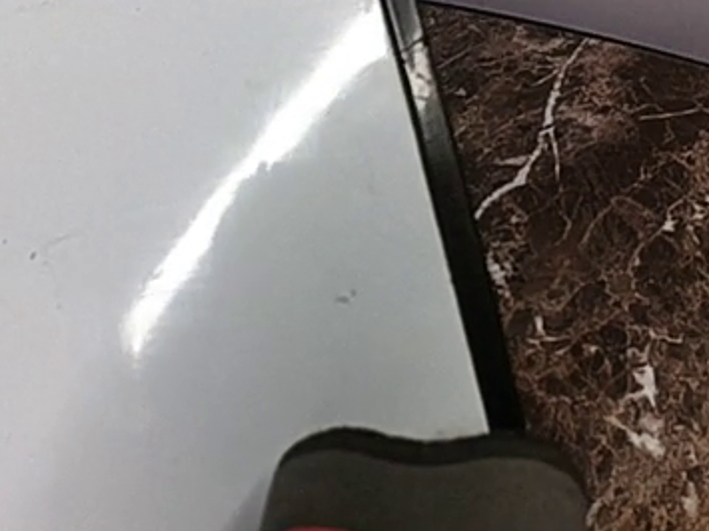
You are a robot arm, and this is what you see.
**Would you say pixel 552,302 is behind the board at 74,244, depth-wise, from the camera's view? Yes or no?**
yes

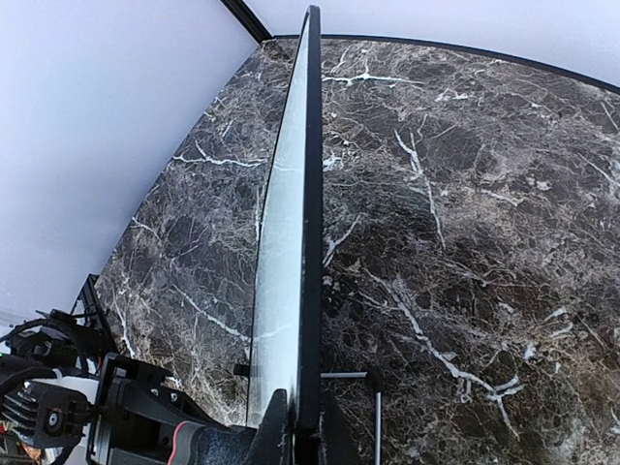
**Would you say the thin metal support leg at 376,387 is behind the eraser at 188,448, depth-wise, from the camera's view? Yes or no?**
yes

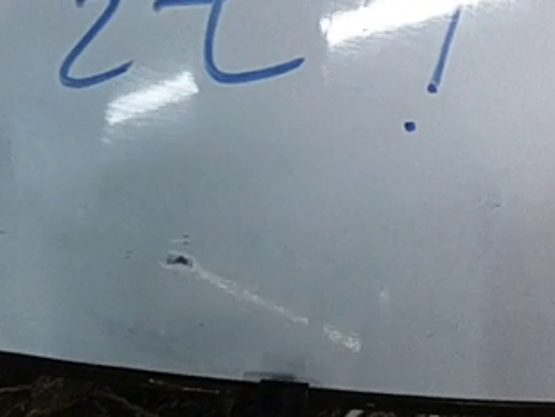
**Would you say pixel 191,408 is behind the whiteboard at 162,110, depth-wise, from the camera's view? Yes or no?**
yes

